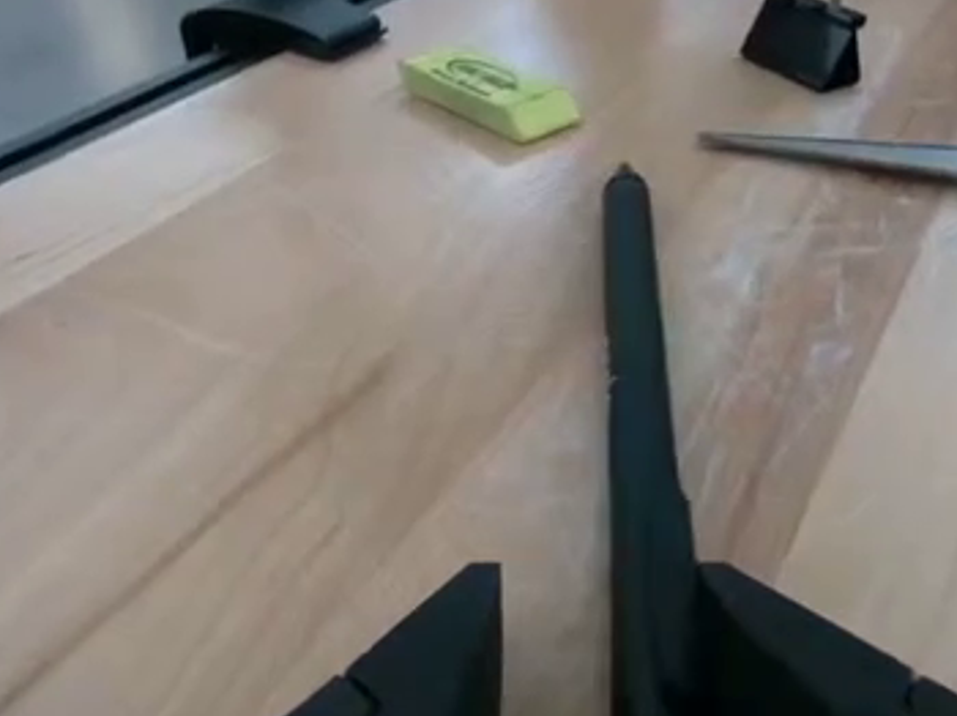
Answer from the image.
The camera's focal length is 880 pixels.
Give me the side offset to the black pen, measured from the fingertips. In centimetres, please. Format: JSON Count right as positive. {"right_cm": 0.7}
What left/right and up/down correction puts the black clip dead ahead of the jaws? In centimetres, please. Format: JSON Positive means right and down. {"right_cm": 7.0, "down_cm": -7.8}
What is the remaining forward travel for the fingers to reach the black clip? In centimetres, please. Format: JSON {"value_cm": 16.6}
How deep is the black pen relative to the fingertips, in the gripper's pointing direction? In centimetres, please. Format: JSON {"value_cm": 0.8}
